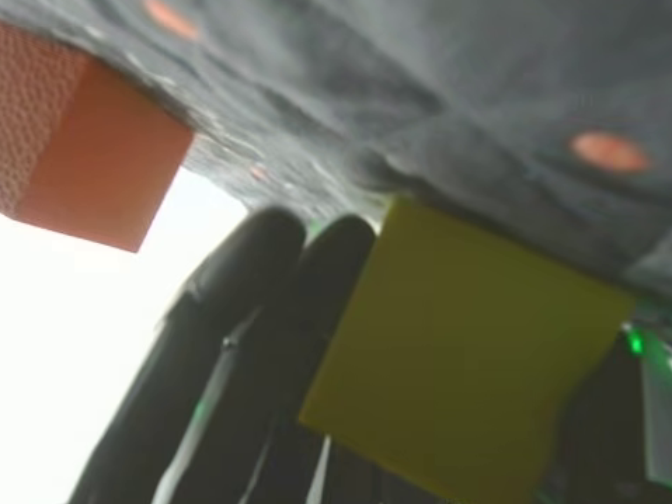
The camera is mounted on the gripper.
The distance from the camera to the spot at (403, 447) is 0.091 m.
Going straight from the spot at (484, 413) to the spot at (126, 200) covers 0.138 m.
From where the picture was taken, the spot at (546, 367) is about 0.087 m away.
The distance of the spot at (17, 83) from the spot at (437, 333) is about 0.138 m.
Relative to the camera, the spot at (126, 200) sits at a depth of 0.171 m.
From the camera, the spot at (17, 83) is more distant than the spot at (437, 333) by 0.053 m.
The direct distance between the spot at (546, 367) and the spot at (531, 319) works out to 0.009 m.
